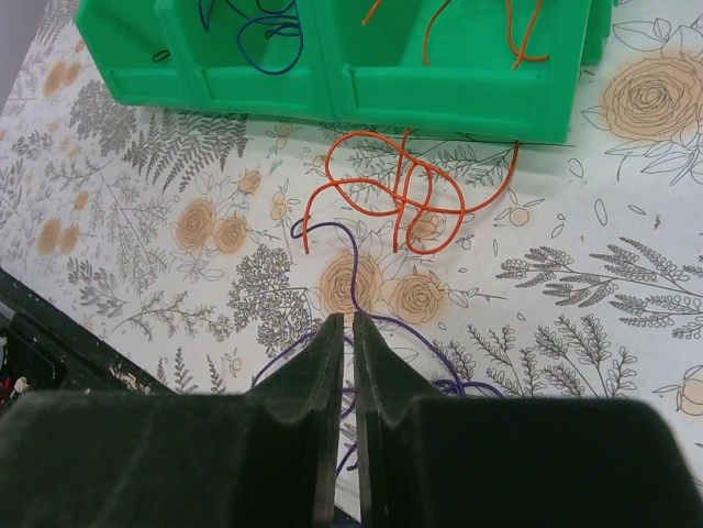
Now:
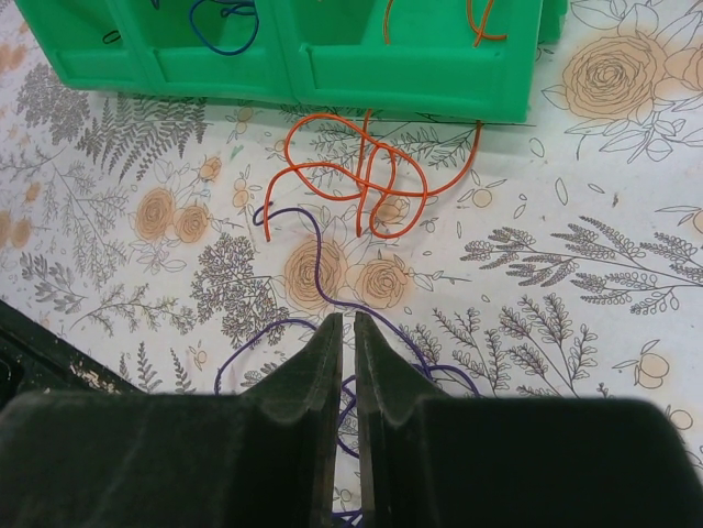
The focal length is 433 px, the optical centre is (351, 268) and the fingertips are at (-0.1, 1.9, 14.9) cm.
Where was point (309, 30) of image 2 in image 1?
[352, 51]
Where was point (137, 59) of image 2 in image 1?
[185, 78]
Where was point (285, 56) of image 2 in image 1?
[327, 76]
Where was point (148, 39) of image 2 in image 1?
[197, 58]
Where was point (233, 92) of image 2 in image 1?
[275, 110]
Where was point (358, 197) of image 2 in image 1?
[394, 213]
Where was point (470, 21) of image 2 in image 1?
[510, 43]
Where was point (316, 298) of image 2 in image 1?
[351, 311]
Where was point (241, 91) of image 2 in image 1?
[282, 109]
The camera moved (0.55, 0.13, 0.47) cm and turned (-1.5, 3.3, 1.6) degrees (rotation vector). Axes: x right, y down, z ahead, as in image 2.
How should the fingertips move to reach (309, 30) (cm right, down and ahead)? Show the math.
In image 1: (352, 51)
Lens distortion: small
Corrected for the turn = (352, 51) rotated by (1.5, -3.3, -1.6) degrees = (321, 37)
Disparity in x = 321 − 309 = 12 px
Pixels from centre = 321 − 351 = -30 px
Depth = (focal length × move right − pixels from centre × move ahead) ÷ disparity = (433 × 0.55 − (-30) × 0.47) ÷ 12 = (238.15 − (-14.1)) ÷ 12 = 252.25 ÷ 12 = 21.0 cm
Right of the camera ≈ -2.1 cm
Down from the camera ≈ -11.7 cm
Offset = (right, down, depth) − fingertips = (-2.1, -11.7, 21.0) − (-0.1, 1.9, 14.9) = (-2.0, -13.6, 6.1) cm
Between the fingers? no
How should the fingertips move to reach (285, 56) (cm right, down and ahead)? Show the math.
In image 1: (327, 76)
Lens distortion: small, but the parallax is too slight for a reliable depth
Estimated depth ≈ 21.7 cm
Right of the camera = (x − centre x) × depth ÷ focal length = (285 − 351) × 21.7 ÷ 433 = -3.3 cm
Down from the camera = (y − centre y) × depth ÷ focal length = (56 − 268) × 21.7 ÷ 433 = -10.6 cm
Offset = (right, down, depth) − fingertips = (-3.3, -10.6, 21.7) − (-0.1, 1.9, 14.9) = (-3.2, -12.5, 6.8) cm
Between the fingers? no
